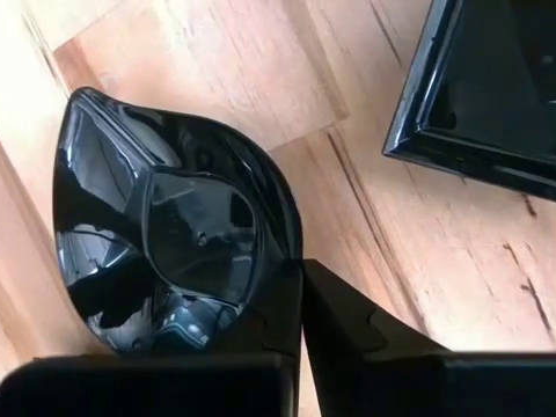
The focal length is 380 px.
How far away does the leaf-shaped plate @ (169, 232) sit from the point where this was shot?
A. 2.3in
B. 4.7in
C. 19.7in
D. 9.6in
B. 4.7in
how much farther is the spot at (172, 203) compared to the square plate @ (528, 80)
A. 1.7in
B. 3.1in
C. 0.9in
C. 0.9in
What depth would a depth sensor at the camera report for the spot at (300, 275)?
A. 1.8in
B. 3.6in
B. 3.6in
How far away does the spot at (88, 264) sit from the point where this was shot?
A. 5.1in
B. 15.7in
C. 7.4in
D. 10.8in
A. 5.1in
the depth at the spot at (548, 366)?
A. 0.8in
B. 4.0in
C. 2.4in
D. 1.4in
D. 1.4in
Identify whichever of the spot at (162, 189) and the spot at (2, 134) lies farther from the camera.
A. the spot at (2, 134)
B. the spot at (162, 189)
A. the spot at (2, 134)
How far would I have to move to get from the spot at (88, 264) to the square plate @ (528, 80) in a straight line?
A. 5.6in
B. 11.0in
A. 5.6in
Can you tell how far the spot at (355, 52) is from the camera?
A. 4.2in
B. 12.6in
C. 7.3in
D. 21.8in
A. 4.2in
